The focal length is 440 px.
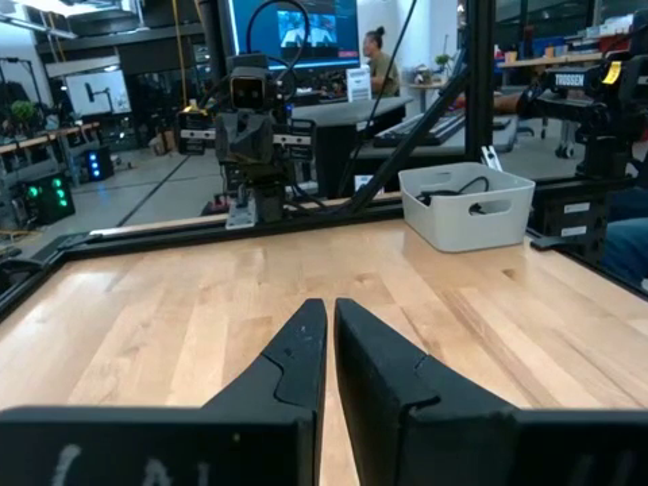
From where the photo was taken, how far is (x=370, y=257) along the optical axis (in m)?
0.625

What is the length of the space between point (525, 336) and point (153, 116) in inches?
211.38

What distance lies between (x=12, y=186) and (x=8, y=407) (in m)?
4.359

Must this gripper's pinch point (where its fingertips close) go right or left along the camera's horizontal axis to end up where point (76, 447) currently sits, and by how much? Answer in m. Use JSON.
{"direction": "left", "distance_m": 0.021}

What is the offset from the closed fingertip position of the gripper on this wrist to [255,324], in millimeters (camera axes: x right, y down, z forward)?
(-76, 69, 364)

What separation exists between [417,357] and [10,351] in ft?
1.772

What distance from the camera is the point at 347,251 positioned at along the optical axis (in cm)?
65.6

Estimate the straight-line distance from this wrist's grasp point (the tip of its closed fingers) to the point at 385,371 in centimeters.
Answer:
4.1

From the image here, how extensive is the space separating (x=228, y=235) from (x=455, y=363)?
18.47 inches

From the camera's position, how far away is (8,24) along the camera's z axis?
14.728 feet

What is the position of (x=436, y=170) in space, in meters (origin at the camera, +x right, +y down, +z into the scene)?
(0.187, -0.121, 0.751)

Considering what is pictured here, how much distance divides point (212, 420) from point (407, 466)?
1.44 inches

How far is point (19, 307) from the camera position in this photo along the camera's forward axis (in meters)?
0.566

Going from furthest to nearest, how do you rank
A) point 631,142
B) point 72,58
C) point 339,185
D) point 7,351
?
point 72,58
point 339,185
point 631,142
point 7,351

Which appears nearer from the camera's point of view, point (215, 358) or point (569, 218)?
point (215, 358)

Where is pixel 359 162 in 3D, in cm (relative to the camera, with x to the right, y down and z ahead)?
(8.3, -19.3, 106.6)

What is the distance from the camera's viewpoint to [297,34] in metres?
1.238

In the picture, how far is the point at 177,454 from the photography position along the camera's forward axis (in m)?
0.035

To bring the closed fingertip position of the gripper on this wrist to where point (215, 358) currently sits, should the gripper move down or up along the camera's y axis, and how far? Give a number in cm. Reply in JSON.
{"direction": "down", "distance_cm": 9.3}

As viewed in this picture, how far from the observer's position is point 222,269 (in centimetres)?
63.0

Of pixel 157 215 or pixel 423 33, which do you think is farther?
pixel 423 33

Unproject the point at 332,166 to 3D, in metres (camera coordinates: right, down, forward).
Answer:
(0.019, -0.186, 1.076)

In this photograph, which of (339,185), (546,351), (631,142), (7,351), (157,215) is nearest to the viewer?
(546,351)

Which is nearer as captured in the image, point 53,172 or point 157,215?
point 157,215

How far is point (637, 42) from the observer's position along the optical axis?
678mm

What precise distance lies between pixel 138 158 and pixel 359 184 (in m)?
4.869

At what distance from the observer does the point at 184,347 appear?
44.4 centimetres
